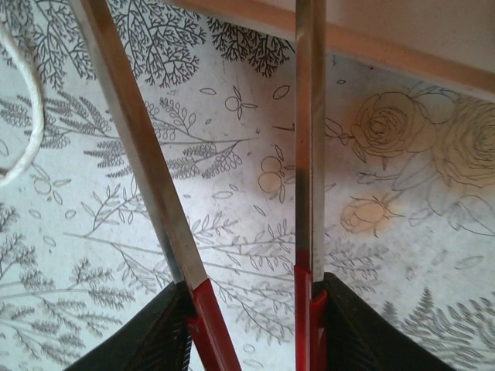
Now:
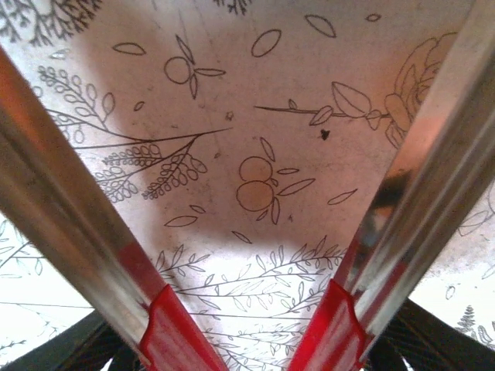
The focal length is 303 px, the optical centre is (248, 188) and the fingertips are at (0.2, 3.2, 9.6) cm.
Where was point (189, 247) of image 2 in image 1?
[225, 214]
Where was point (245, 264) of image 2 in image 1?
[260, 230]
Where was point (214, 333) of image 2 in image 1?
[234, 286]
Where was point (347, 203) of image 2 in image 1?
[329, 193]
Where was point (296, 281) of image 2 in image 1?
[294, 249]
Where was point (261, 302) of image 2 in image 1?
[269, 263]
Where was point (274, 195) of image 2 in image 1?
[282, 182]
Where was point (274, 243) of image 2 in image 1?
[280, 217]
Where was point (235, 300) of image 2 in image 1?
[251, 259]
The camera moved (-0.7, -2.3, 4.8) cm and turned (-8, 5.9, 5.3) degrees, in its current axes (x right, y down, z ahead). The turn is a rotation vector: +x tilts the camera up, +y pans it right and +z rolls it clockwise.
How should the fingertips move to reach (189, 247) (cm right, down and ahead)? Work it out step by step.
Match in image 1: (225, 214)
Lens distortion: small
Corrected for the turn = (225, 214) rotated by (8, -5.9, -5.3) degrees = (194, 175)
Shift in y = 175 − 247 = -72 px
Pixels from centre = 175 − 188 = -13 px
Depth = (focal length × move down − pixels from centre × move ahead) / shift = (303 × (-2.3) − (-13) × 4.8) / (-72) = (-696.9 − (-62.4)) / (-72) = -634.5 / (-72) = 8.8 cm
Right of the camera = (x − centre x) × depth / focal length = (189 − 248) × 8.8 / 303 = -1.7 cm
Down from the camera = (y − centre y) × depth / focal length = (247 − 188) × 8.8 / 303 = 1.7 cm
From the fingertips = (right, down, depth) − fingertips = (-1.7, 1.7, 8.8) − (0.2, 3.2, 9.6) = (-1.9, -1.5, -0.8) cm
Between the fingers? maybe
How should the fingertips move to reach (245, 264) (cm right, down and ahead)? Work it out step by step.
Match in image 1: (260, 230)
Lens distortion: small
Corrected for the turn = (260, 230) rotated by (8, -5.9, -5.3) degrees = (231, 188)
Shift in y = 188 − 264 = -76 px
Pixels from centre = 188 − 188 = 0 px
Depth = (focal length × move down − pixels from centre × move ahead) / shift = (303 × (-2.3) − 0 × 4.8) / (-76) = (-696.9 − 0) / (-76) = -696.9 / (-76) = 9.2 cm
Right of the camera = (x − centre x) × depth / focal length = (245 − 248) × 9.2 / 303 = -0.1 cm
Down from the camera = (y − centre y) × depth / focal length = (264 − 188) × 9.2 / 303 = 2.3 cm
From the fingertips = (right, down, depth) − fingertips = (-0.1, 2.3, 9.2) − (0.2, 3.2, 9.6) = (-0.3, -0.9, -0.4) cm
Between the fingers? maybe
